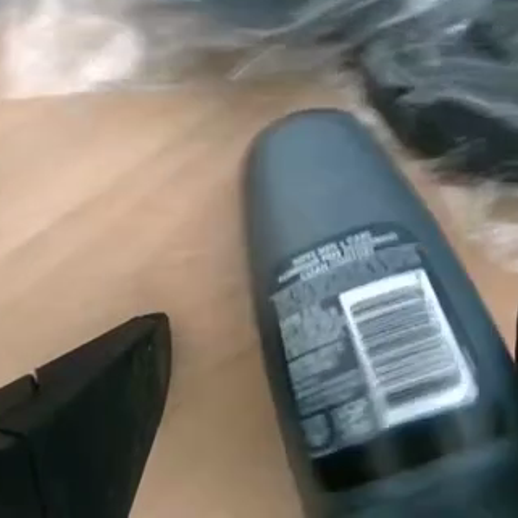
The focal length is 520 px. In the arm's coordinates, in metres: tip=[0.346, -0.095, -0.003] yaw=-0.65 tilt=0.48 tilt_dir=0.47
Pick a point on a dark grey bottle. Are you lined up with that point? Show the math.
Dark grey bottle: at (359, 317)
Where the gripper would land: (338, 325)
Gap right in the picture ≈ -0.004 m
Gap up in the picture ≈ 0.003 m
Picture right, in the arm's axes = (cos(yaw), sin(yaw)) = (cos(-0.65), sin(-0.65)) = (0.796, -0.605)
Picture up, in the arm's axes = (-sin(yaw), cos(yaw)) = (0.605, 0.796)
Move = gap right × picture right + gap up × picture up = -0.004 × (0.796, -0.605) + 0.003 × (0.605, 0.796) = (-0.001, 0.005) m
Goal = tip + move = (0.346, -0.095) + (-0.001, 0.005) = (0.345, -0.090) m
Length of the move = √((-0.001)² + 0.005²) = 0.005 m
Lined up (within 0.02 m)? 0.005 < 0.02, so yes
